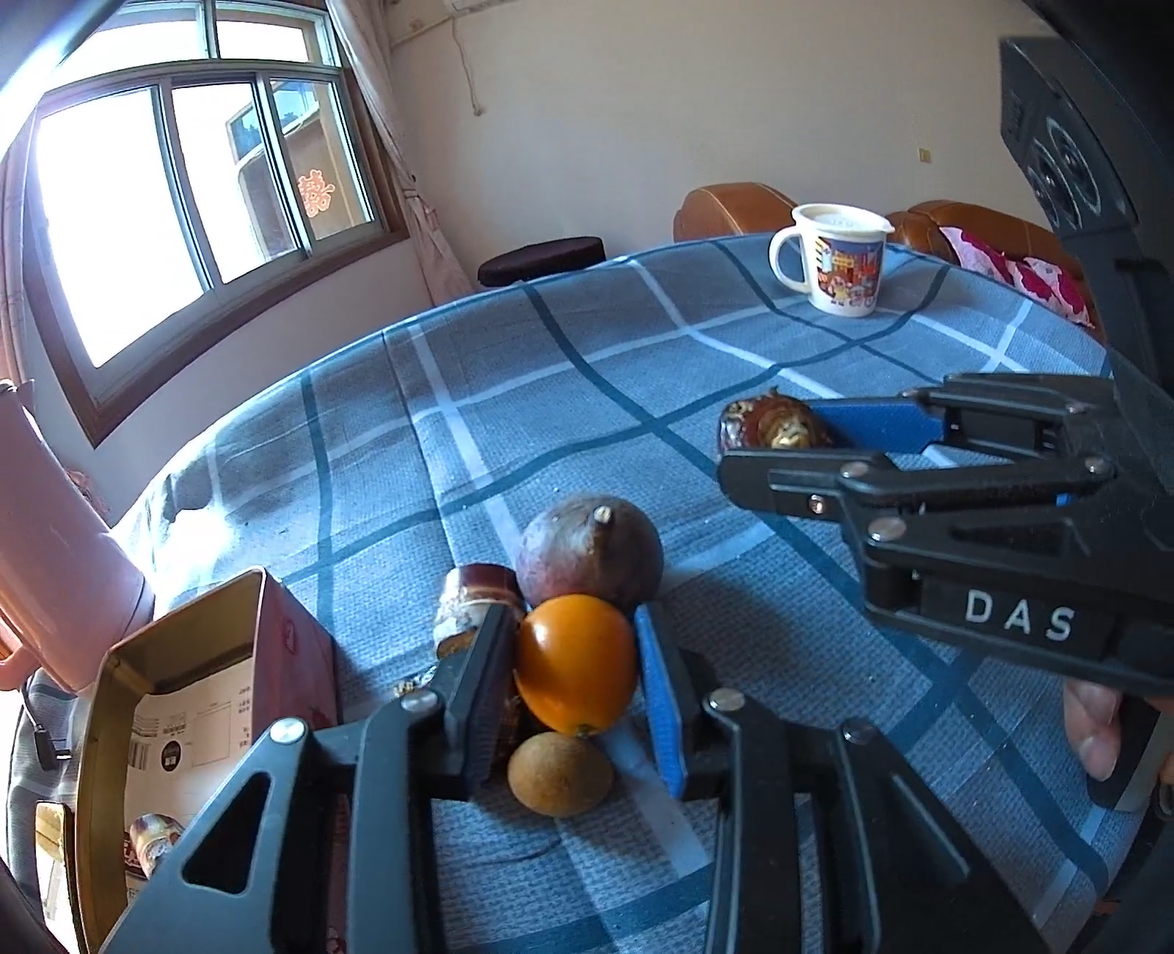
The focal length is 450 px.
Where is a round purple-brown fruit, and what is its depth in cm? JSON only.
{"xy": [587, 551], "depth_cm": 13.4}
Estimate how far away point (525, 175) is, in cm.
188.5
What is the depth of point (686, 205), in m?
1.42
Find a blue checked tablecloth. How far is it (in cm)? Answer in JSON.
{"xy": [587, 366], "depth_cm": 32.6}
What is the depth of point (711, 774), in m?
0.06
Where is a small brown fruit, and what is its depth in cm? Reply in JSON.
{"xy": [560, 764], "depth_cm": 10.6}
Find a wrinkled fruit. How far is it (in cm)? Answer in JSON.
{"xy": [771, 430], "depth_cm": 12.6}
